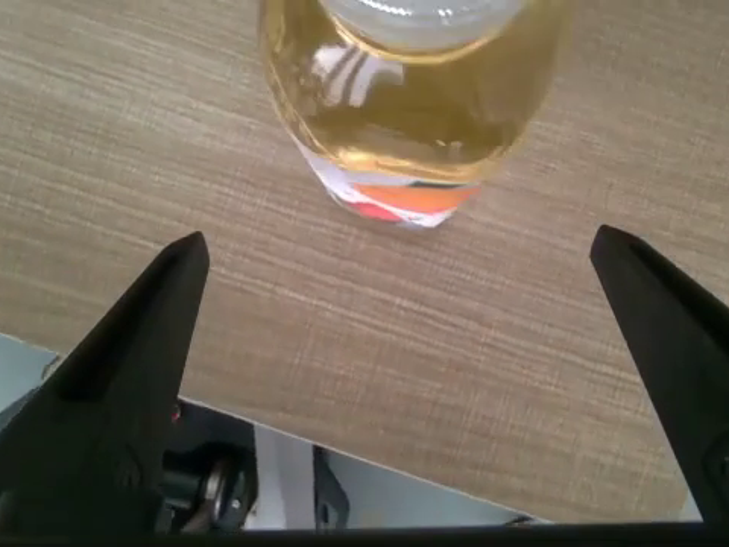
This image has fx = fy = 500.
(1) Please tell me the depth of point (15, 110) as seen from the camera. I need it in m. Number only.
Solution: 0.221
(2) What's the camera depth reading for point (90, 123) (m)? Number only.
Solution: 0.220
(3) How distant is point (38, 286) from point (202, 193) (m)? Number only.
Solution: 0.083
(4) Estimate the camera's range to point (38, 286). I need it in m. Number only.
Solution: 0.217
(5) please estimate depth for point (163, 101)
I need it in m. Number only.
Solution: 0.220
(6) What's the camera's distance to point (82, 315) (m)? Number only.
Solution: 0.217
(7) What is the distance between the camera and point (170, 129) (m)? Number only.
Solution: 0.219
